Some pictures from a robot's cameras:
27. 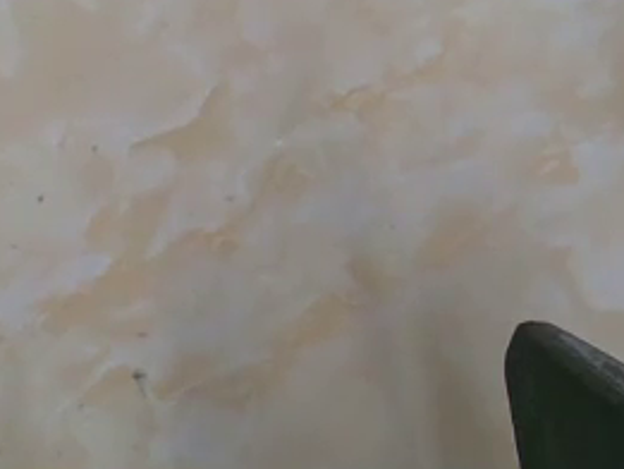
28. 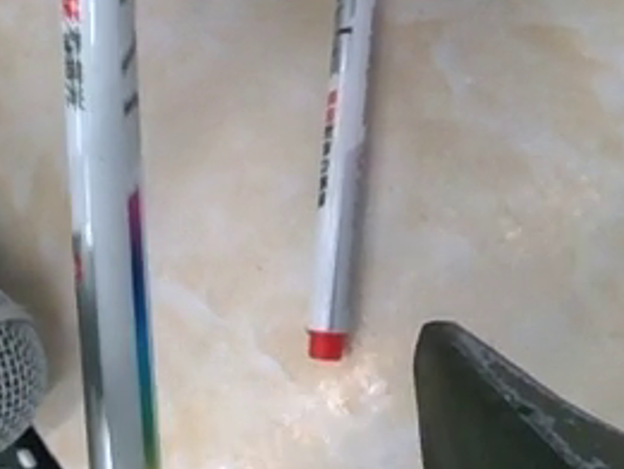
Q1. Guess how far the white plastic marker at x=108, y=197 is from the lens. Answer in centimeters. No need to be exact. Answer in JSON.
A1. {"result_cm": 14}

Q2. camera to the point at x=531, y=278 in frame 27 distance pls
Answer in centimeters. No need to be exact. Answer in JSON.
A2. {"result_cm": 23}

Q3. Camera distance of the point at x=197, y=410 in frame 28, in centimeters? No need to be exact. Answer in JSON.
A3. {"result_cm": 29}

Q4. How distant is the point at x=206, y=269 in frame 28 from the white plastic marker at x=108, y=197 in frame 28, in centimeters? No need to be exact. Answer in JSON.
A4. {"result_cm": 15}

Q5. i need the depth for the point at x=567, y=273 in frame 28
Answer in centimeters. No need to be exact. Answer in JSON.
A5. {"result_cm": 26}

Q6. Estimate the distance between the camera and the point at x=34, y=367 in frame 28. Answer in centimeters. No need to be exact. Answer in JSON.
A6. {"result_cm": 28}

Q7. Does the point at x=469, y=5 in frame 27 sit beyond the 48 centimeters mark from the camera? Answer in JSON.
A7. {"result": false}

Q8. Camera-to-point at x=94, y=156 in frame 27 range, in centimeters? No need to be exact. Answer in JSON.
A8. {"result_cm": 25}

